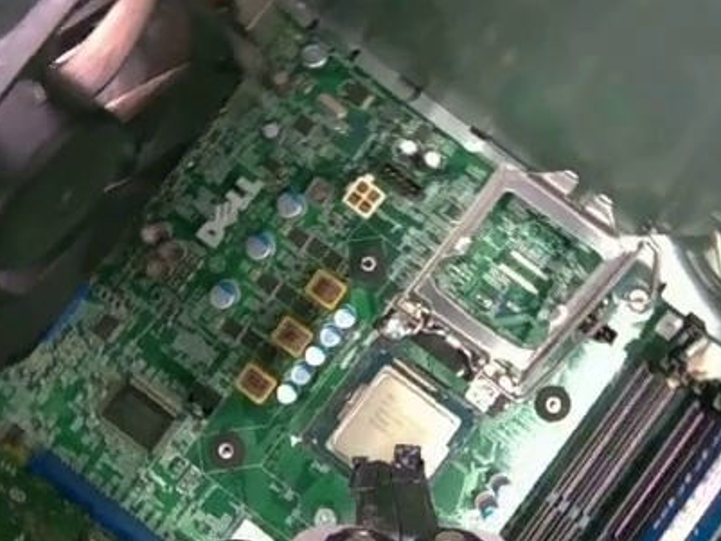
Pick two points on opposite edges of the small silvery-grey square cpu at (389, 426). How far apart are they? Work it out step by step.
Actual size ≈ 3.4 cm
Opposite edges: (355, 395), (434, 469)
Size in pixels = sqrt((434 - 355)^2 + (469 - 395)^2) = 108 px
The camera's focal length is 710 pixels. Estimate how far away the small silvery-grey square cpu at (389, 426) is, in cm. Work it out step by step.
Distance from the camera = focal length * actual size / size in pixels = 710 * 3.4 / 108 = 22.4 cm
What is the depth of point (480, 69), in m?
0.190
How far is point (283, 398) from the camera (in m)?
0.222
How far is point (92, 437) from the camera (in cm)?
22.9
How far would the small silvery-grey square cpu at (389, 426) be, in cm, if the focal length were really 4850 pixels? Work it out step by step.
Distance from the camera = focal length * actual size / size in pixels = 4850 * 3.4 / 108 = 152.7 cm
